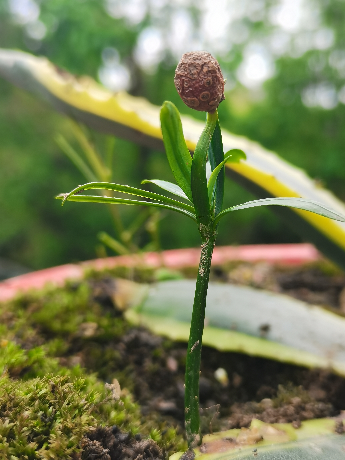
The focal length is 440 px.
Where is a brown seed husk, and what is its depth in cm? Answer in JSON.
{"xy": [199, 81], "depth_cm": 9.6}
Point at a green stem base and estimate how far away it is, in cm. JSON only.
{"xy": [197, 346], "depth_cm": 11.5}
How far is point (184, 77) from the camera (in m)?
0.097
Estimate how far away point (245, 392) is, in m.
0.170
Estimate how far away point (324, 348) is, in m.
0.159
